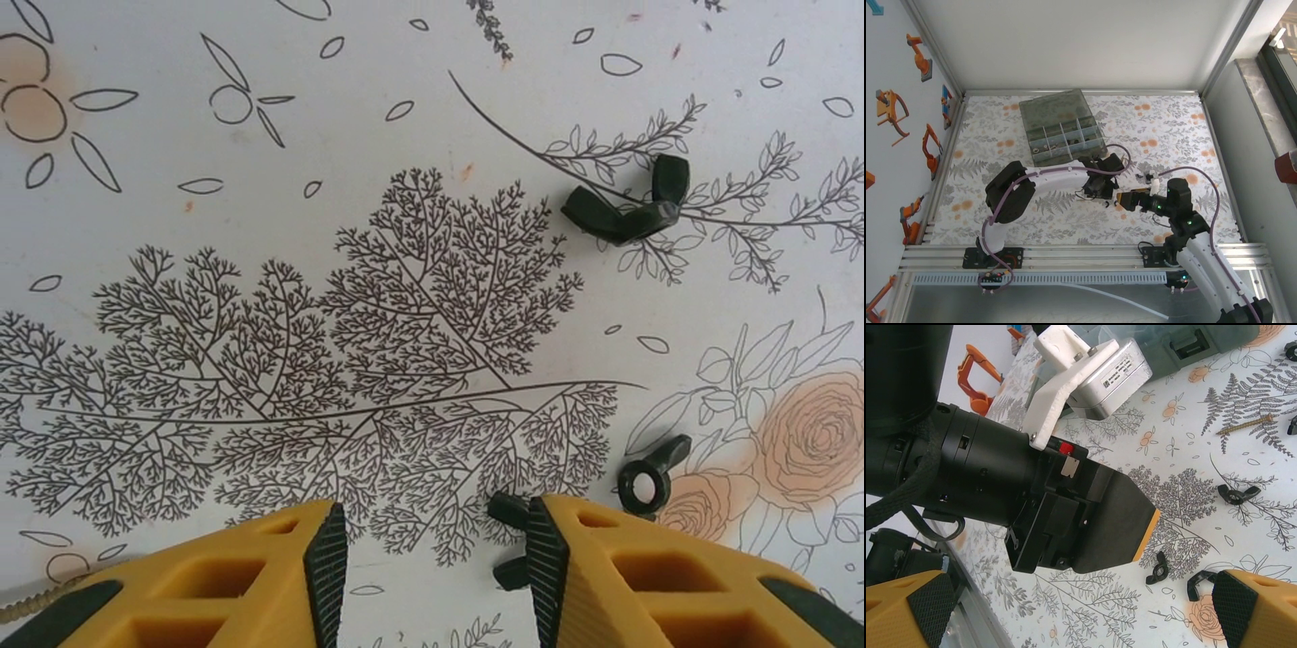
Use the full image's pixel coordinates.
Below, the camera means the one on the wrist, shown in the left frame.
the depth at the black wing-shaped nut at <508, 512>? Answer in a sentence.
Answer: The black wing-shaped nut at <508, 512> sits about 12.2 centimetres away.
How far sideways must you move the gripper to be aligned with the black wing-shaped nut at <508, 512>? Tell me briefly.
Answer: Maybe 1.7 centimetres right.
